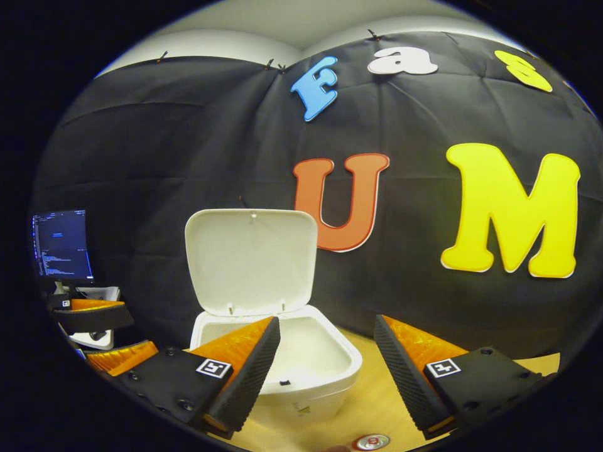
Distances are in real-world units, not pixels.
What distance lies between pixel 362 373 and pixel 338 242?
0.433 meters

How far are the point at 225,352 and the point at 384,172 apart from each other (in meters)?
0.509

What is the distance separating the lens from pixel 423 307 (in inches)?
15.27

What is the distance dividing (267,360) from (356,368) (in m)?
0.143

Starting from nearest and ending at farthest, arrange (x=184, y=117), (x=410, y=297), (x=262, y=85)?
(x=410, y=297) → (x=184, y=117) → (x=262, y=85)

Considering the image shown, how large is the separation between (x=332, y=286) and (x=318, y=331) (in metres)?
0.285

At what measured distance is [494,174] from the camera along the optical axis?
0.263 metres

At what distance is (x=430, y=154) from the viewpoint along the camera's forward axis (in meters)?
0.375

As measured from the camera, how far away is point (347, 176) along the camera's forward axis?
0.541m

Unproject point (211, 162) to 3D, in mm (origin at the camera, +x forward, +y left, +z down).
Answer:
(749, 386, -297)

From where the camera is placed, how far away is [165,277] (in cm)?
79.1

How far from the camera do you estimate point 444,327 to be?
34.3 centimetres

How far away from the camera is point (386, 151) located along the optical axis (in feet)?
1.487

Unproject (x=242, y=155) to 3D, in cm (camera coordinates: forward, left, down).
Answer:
(85.6, 28.4, -36.9)

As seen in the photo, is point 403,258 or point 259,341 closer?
point 259,341

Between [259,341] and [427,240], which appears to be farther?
[427,240]

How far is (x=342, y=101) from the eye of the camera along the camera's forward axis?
0.545 m

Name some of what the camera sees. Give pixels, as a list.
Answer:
- bin (294, 402)
- lit monitor (59, 245)
- pop can (371, 442)
